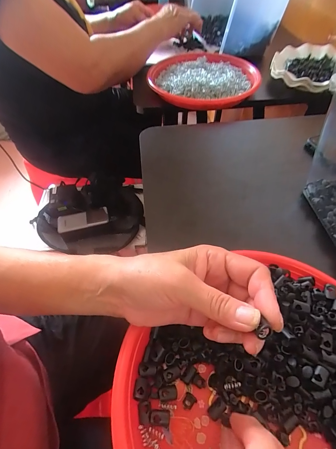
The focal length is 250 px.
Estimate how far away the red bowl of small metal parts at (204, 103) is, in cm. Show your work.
Edge pixels: (146, 79), (261, 79)
Real size ≈ 25.3 cm
Apparent size = 261 − 146 = 115 px
Distance from the camera = focal length × real size / apparent size = 250 × 25.3 / 115 = 55.0 cm
